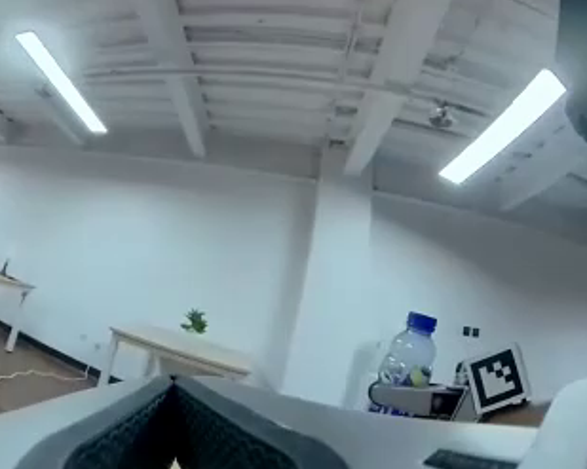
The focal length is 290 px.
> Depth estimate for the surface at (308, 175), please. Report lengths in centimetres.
approx. 300.2 centimetres
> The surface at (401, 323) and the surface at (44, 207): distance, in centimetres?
approx. 410.3 centimetres
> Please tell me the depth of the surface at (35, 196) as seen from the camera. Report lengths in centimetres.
approx. 254.4 centimetres
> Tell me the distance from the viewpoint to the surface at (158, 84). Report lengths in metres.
approx. 2.258 metres
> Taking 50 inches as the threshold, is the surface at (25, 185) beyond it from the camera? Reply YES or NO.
YES
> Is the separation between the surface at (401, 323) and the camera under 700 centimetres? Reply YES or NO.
YES
